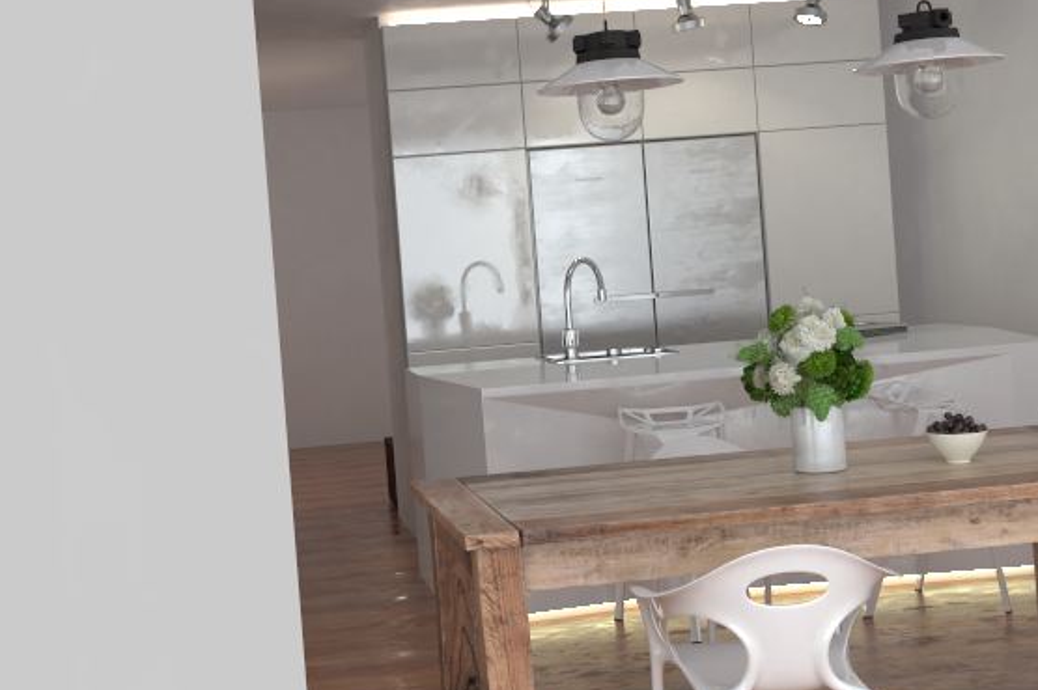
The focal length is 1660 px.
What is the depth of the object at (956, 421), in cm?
417.2
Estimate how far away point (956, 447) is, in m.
4.13
